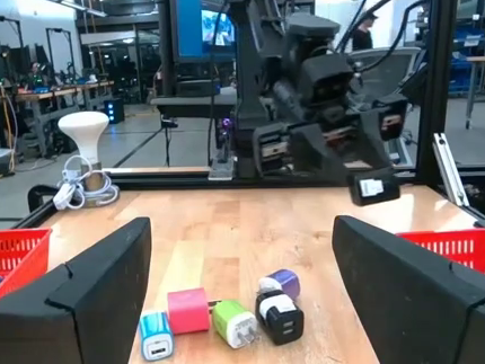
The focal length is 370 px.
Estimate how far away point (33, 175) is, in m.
3.89
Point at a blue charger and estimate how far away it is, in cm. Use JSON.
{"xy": [155, 331], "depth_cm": 34.0}
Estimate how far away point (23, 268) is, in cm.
40.1
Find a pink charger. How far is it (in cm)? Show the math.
Location: (187, 301)
Opposite edges: (169, 313), (208, 308)
Size in pixels = √((208 - 169)² + (313 - 308)²) = 39 px
True size ≈ 3.9 cm
Distance = focal length × true size / size in pixels = 370 × 3.9 / 39 = 37.0 cm
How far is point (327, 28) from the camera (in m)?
0.44
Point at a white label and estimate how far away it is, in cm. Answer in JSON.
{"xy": [370, 185], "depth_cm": 36.0}
